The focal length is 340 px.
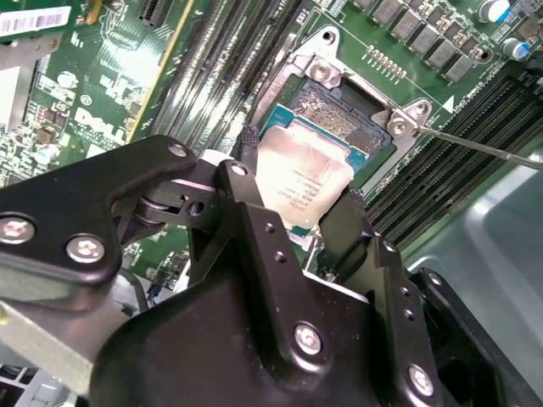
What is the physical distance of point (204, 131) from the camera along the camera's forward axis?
16.9 cm

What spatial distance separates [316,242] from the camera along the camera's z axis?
200 mm

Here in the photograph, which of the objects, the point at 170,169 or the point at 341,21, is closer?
the point at 170,169

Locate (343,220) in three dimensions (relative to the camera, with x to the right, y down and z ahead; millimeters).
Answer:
(30, 8, 140)

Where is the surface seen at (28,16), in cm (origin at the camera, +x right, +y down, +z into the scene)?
(-7.4, -5.7, 10.2)

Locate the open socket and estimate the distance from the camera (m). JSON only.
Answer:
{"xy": [339, 114], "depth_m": 0.161}

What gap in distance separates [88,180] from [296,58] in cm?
10.5

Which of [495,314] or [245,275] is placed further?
[495,314]

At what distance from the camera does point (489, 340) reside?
0.09m

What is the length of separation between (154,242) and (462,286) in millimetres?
178

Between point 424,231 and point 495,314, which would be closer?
point 495,314

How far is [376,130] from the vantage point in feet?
0.54

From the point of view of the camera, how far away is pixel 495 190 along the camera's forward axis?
0.18 meters

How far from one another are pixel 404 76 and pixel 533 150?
0.08m

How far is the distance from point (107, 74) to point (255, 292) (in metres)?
0.14

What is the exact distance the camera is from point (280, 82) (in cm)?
15.5

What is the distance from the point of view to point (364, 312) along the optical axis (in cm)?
8.7

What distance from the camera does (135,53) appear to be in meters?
0.15
